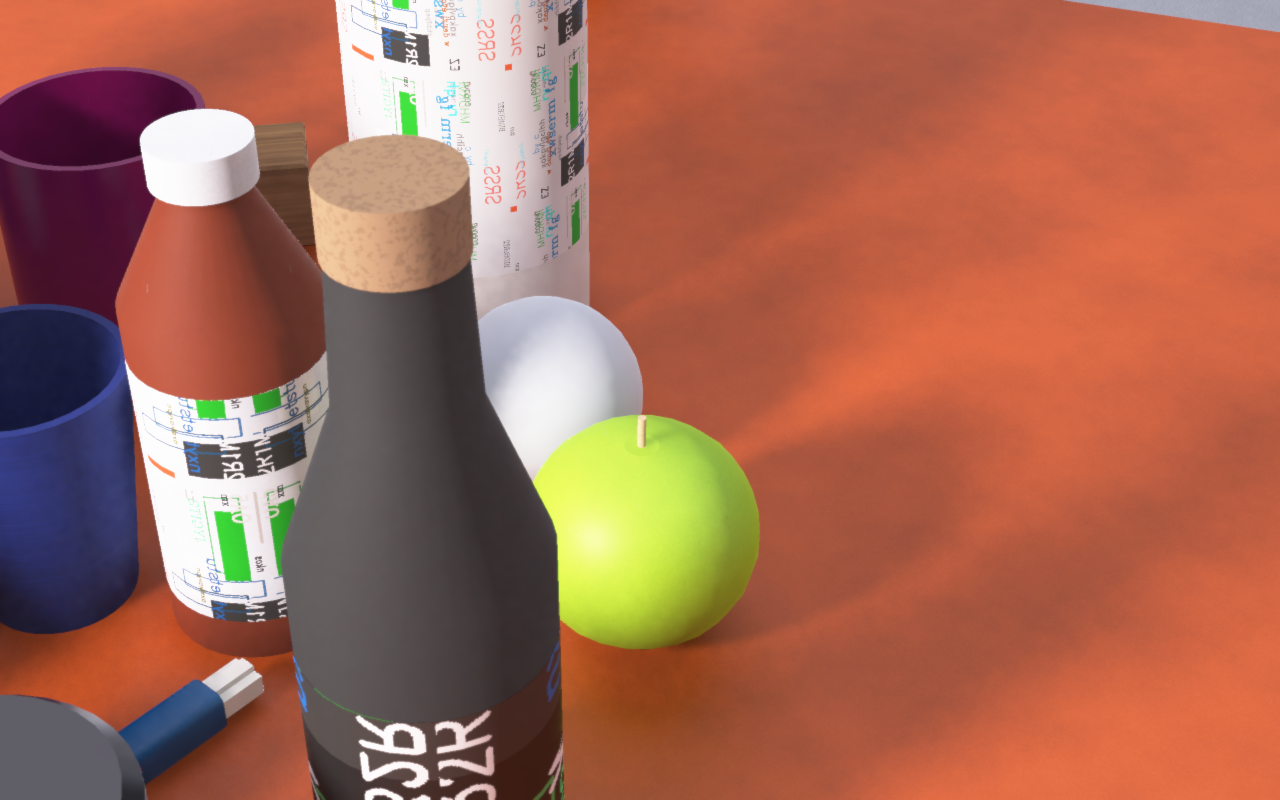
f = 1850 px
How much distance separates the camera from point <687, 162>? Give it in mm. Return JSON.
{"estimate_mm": 821}
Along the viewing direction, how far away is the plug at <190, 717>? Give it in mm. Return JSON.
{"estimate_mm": 532}
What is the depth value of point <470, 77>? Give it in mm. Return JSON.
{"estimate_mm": 623}
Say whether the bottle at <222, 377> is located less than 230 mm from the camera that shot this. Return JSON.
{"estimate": false}
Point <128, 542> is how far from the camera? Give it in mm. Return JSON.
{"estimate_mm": 579}
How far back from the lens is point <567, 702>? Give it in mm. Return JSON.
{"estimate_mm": 556}
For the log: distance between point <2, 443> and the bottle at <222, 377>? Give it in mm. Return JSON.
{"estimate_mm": 69}
